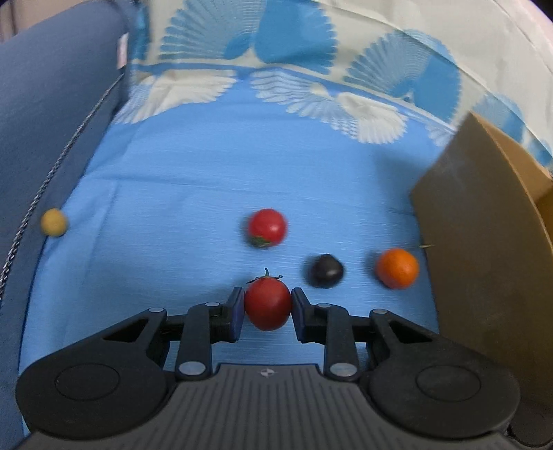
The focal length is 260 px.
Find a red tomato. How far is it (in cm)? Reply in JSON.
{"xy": [268, 304], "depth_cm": 13.8}
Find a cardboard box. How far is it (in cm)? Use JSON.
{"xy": [484, 259], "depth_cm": 16.2}
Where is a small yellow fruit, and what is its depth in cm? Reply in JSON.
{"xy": [54, 222], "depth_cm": 17.4}
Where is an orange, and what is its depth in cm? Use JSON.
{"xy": [397, 268], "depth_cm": 20.1}
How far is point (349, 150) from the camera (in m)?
0.302
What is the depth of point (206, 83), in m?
0.342
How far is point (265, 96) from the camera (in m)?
0.340
